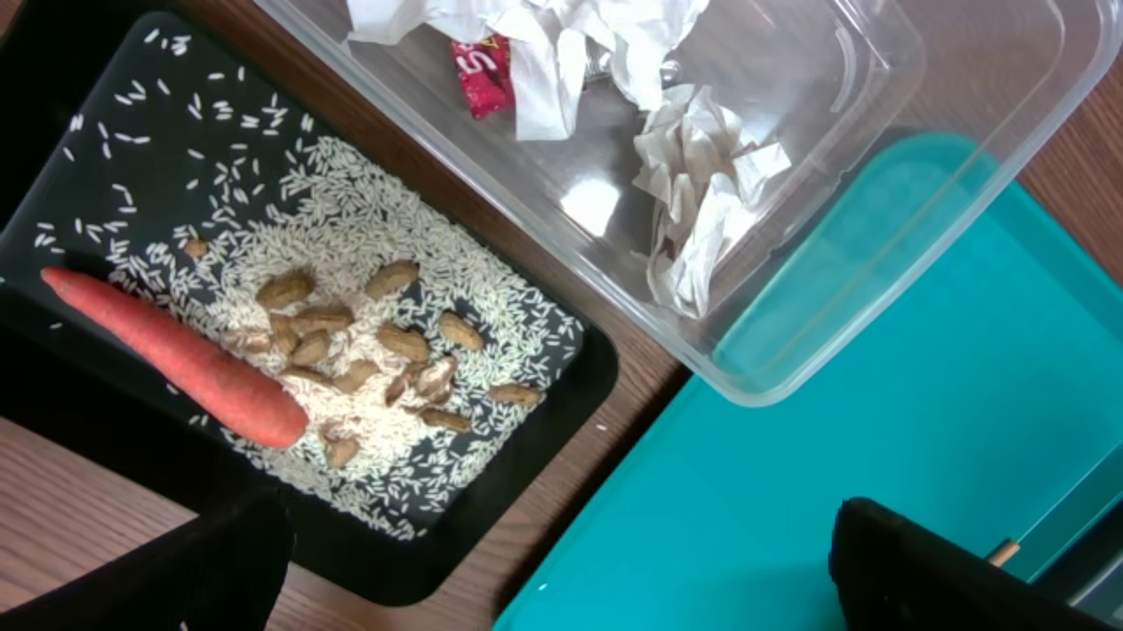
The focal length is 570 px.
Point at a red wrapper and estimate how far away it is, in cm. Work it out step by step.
Position in the image: (481, 58)
Opposite edges: (480, 43), (492, 112)
Size in pixels = √((492 - 480)² + (112 - 43)²) = 70 px
Real size ≈ 2.6 cm
Depth = focal length × real size / size in pixels = 570 × 2.6 / 70 = 21.2 cm
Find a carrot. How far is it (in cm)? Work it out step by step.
Position in the image: (239, 395)
Opposite edges: (161, 371), (188, 327)
Size in pixels = √((188 - 161)² + (371 - 327)²) = 52 px
Real size ≈ 2.3 cm
Depth = focal length × real size / size in pixels = 570 × 2.3 / 52 = 25.2 cm
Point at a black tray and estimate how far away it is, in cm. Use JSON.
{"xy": [118, 423], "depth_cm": 27.2}
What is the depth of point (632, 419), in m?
0.328
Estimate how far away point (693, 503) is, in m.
0.349
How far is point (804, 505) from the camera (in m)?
0.360
